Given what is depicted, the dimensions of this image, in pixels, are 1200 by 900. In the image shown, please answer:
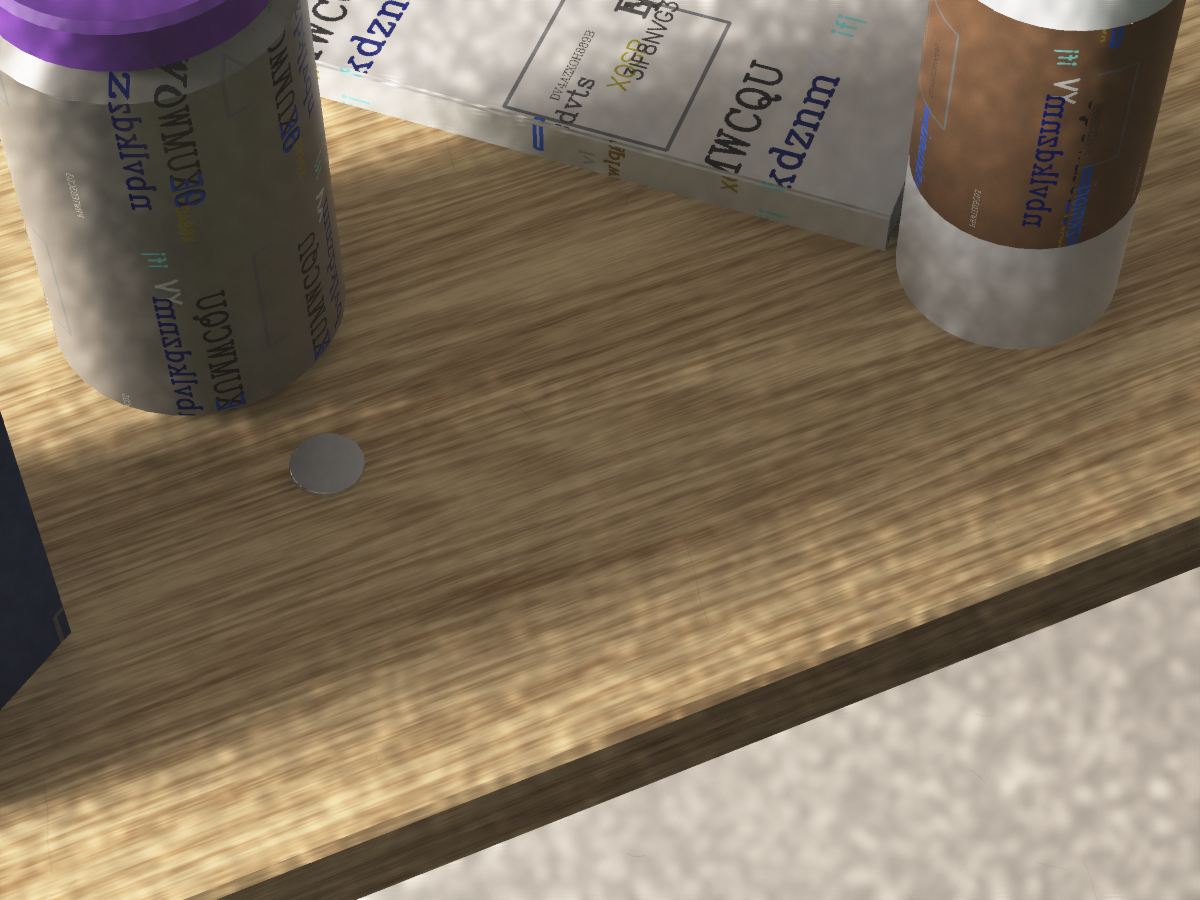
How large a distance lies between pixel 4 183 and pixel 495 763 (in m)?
0.234

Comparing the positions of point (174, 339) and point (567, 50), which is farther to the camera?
point (567, 50)

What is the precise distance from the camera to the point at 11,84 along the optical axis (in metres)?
0.566

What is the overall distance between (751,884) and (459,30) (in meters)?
0.838

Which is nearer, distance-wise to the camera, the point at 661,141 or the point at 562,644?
the point at 562,644

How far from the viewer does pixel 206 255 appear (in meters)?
0.602

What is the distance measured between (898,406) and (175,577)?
19.0 centimetres

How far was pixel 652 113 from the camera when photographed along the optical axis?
0.702 meters

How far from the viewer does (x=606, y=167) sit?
704 millimetres

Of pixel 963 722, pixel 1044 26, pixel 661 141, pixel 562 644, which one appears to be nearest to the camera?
pixel 1044 26

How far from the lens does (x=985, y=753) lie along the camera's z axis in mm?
1513

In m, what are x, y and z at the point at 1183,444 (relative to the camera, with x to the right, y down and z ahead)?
(0.150, -0.001, 0.649)

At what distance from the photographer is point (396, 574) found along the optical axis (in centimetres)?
62.6

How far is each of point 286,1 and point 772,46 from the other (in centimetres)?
18.7

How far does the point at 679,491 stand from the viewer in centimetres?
64.1

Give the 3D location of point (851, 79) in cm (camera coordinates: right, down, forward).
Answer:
(7.1, -10.4, 70.9)

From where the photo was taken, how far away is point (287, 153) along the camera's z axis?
1.960ft

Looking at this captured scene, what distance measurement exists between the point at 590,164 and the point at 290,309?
4.42 inches

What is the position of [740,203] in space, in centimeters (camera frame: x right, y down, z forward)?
(3.9, -6.8, 69.5)

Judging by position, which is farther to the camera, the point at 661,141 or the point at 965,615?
the point at 661,141

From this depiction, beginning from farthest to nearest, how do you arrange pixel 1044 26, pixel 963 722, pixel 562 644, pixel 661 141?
pixel 963 722 > pixel 661 141 > pixel 562 644 > pixel 1044 26

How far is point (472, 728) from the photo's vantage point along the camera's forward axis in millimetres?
599

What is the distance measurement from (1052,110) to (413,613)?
19.6 centimetres
